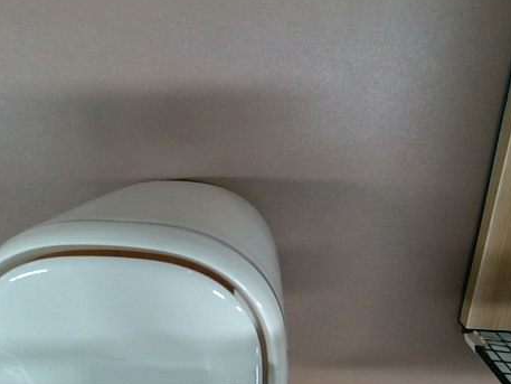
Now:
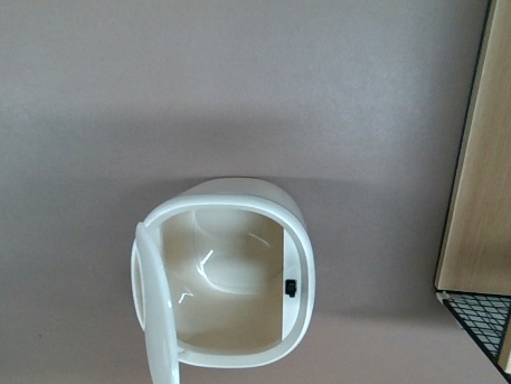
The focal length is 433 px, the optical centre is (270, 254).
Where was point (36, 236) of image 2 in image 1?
out of view
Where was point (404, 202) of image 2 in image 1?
[416, 204]
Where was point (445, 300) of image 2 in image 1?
[479, 347]
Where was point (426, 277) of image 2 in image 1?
[448, 308]
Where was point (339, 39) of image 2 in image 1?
out of view
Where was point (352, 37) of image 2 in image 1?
out of view
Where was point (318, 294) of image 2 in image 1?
[295, 337]
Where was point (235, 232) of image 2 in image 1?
hidden
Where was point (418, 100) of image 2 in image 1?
[438, 48]
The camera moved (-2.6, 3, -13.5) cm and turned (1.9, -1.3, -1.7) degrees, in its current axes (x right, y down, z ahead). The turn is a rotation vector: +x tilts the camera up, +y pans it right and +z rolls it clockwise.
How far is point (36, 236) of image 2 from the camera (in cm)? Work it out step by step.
Match in image 1: out of view, so can't triangulate
Depth ~ 44.6 cm
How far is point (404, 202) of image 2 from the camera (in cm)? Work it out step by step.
Match in image 1: (416, 204)
Lens distortion: small
With the camera's turn undone = (416, 204) rotated by (-1.9, 1.3, 1.7) degrees = (428, 223)
Disparity in x = 428 - 404 = 24 px
Pixels from centre = 428 - 270 = 158 px
Depth = (focal length * move right - pixels from centre * move ahead) / disparity = (433 * (-2.6) - 158 * (-13.5)) / 24 = (-1125.8 - (-2133)) / 24 = 1007.2 / 24 = 42.0 cm
